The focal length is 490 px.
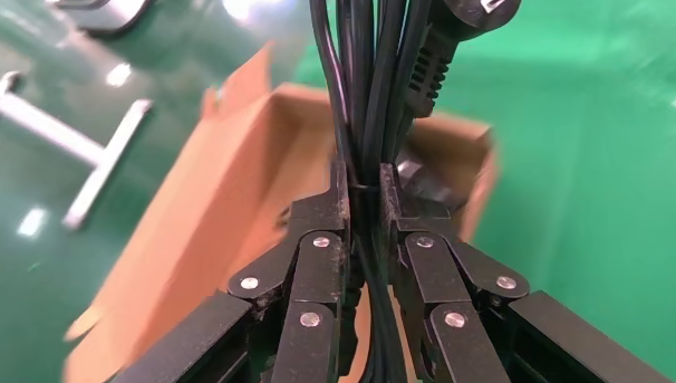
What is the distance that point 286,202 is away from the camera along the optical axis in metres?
0.40

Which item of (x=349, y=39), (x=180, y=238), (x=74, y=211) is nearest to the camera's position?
(x=349, y=39)

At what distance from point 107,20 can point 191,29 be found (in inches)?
16.39

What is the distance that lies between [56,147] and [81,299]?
2.227ft

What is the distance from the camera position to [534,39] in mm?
372

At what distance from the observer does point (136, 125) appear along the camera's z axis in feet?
5.50

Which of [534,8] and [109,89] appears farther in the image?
[109,89]

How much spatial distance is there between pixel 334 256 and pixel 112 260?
5.082 ft

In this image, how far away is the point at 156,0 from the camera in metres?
2.00

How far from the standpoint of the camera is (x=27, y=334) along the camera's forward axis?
1501 mm

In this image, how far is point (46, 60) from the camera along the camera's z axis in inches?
83.44

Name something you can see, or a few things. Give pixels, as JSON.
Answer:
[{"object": "power cord", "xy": [377, 70]}]

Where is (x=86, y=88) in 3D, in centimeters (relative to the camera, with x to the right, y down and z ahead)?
(-100.8, -41.2, 191.7)

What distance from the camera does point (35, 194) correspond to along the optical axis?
5.798 feet

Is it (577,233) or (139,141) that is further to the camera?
(139,141)

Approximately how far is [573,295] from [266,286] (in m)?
0.25

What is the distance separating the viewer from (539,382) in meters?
0.10

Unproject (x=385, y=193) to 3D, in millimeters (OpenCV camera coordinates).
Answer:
(15, 1, 151)
